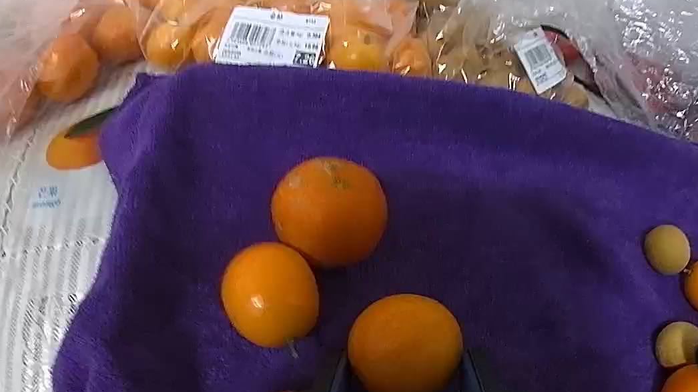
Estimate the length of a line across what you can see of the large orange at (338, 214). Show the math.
Actual span ~ 4.0 cm
Edges: (284, 176), (378, 242)
Span in the image = sqrt((378 - 284)**2 + (242 - 176)**2) = 115 px
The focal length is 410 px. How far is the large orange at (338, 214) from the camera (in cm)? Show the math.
Depth = focal length * actual span / span in the image = 410 * 4.0 / 115 = 14.3 cm
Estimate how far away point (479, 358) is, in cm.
11.0
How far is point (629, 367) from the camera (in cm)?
16.3
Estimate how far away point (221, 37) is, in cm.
18.0
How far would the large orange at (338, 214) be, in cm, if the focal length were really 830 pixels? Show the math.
Depth = focal length * actual span / span in the image = 830 * 4.0 / 115 = 28.9 cm
